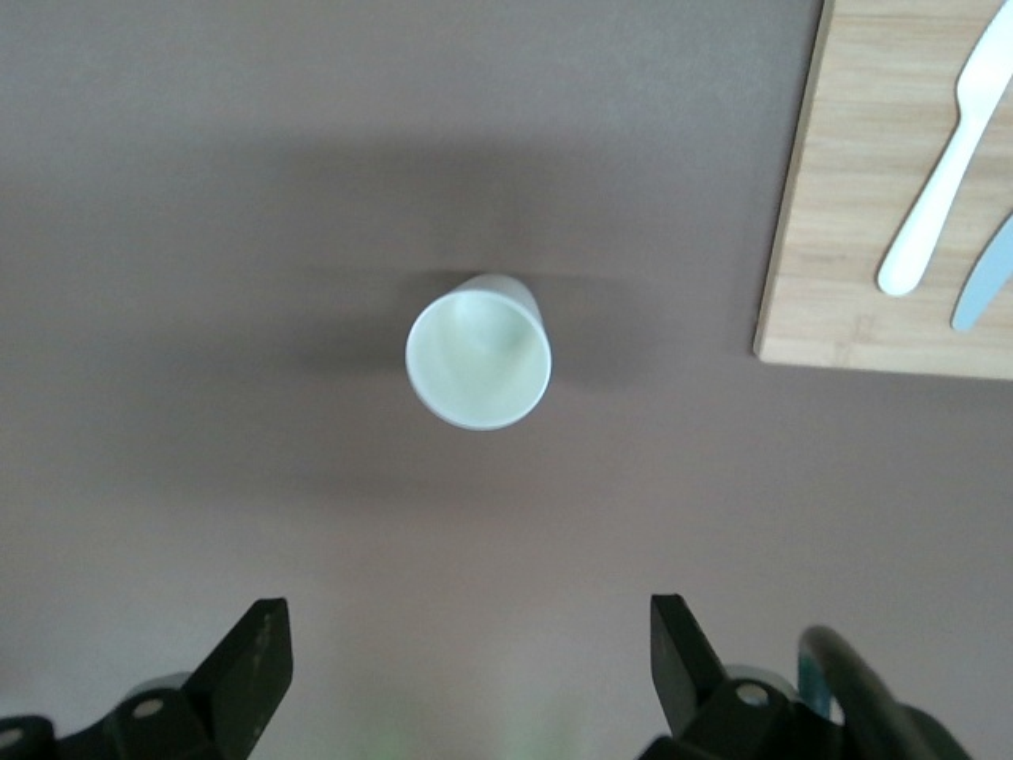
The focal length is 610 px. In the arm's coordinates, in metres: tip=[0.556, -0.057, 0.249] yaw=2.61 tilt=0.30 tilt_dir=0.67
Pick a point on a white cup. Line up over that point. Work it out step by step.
White cup: at (494, 315)
Spot straight below the gripper: (529, 328)
Gap right in the image ≈ -0.023 m
Gap up in the image ≈ 0.008 m
Image right, in the arm's axes = (cos(yaw), sin(yaw)) = (cos(2.61), sin(2.61)) = (-0.862, 0.507)
Image up, in the arm's axes = (-sin(yaw), cos(yaw)) = (-0.507, -0.862)
Move = gap right · image right + gap up · image up = -0.023 · (-0.862, 0.507) + 0.008 · (-0.507, -0.862) = (0.016, -0.019) m
Goal = tip + move = (0.556, -0.057) + (0.016, -0.019) = (0.572, -0.076) m
Distance to move = √(0.016² + (-0.019)²) = 0.025 m
Lined up already (within 0.02 m)? 0.025 ≥ 0.02, so no
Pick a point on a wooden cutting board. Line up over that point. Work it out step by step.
Wooden cutting board: at (877, 122)
Spot straight below the gripper: (529, 328)
Gap right in the image ≈ 0.183 m
Gap up in the image ≈ 0.119 m
Image right, in the arm's axes = (cos(yaw), sin(yaw)) = (cos(2.61), sin(2.61)) = (-0.862, 0.507)
Image up, in the arm's axes = (-sin(yaw), cos(yaw)) = (-0.507, -0.862)
Move = gap right · image right + gap up · image up = 0.183 · (-0.862, 0.507) + 0.119 · (-0.507, -0.862) = (-0.218, -0.010) m
Goal = tip + move = (0.556, -0.057) + (-0.218, -0.010) = (0.338, -0.067) m
Distance to move = √((-0.218)² + (-0.010)²) = 0.218 m
Lined up already (within 0.02 m)? 0.218 ≥ 0.02, so no
